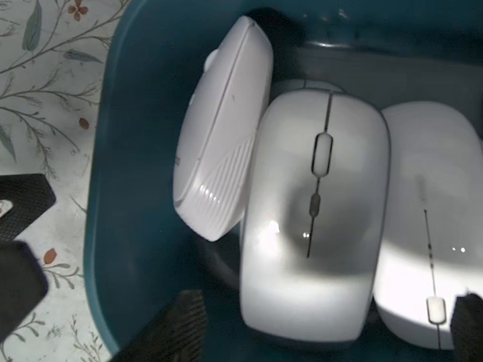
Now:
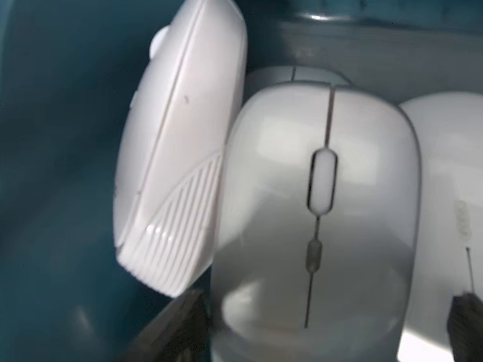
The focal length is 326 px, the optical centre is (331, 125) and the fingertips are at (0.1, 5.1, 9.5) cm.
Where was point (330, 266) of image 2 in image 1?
[326, 213]
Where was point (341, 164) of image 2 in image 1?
[335, 143]
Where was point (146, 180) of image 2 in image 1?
[204, 150]
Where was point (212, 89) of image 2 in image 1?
[250, 92]
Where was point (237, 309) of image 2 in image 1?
[260, 244]
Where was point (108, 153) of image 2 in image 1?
[170, 137]
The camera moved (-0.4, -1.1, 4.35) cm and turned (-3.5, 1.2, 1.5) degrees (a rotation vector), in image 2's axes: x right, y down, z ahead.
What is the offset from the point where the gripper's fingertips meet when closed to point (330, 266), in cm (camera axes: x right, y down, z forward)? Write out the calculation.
Same point in image 1: (326, 213)
Lens distortion: small
Without the rotation = (326, 213) rotated by (3.5, -1.2, -1.5) degrees = (321, 192)
Disparity in y = 192 - 266 = -74 px
Pixels from centre = 192 - 125 = 67 px
Depth = (focal length · move down - pixels from centre · move ahead) / disparity = (326 · (-1.1) - 67 · 4.35) / (-74) = (-358.6 - 291.45) / (-74) = -650.05 / (-74) = 8.8 cm
Right of the camera ≈ 0.0 cm
Down from the camera ≈ 3.6 cm
Offset = (right, down, depth) - fingertips = (0.0, 3.6, 8.8) - (0.1, 5.1, 9.5) = (-0.1, -1.5, -0.7) cm
Between the fingers? maybe
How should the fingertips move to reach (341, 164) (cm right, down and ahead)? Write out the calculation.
Same point in image 1: (335, 143)
Lens distortion: small
Without the rotation = (335, 143) rotated by (3.5, -1.2, -1.5) degrees = (328, 123)
Disparity in y = 123 - 164 = -41 px
Pixels from centre = 123 - 125 = -2 px
Depth = (focal length · move down - pixels from centre · move ahead) / disparity = (326 · (-1.1) - (-2) · 4.35) / (-41) = (-358.6 - (-8.7)) / (-41) = -349.9 / (-41) = 8.5 cm
Right of the camera = (x - centre x) · depth / focal length = (341 - 331) · 8.5 / 326 = 0.3 cm
Down from the camera = (y - centre y) · depth / focal length = (164 - 125) · 8.5 / 326 = 1.0 cm
Offset = (right, down, depth) - fingertips = (0.3, 1.0, 8.5) - (0.1, 5.1, 9.5) = (0.2, -4.1, -1.0) cm
Between the fingers? no
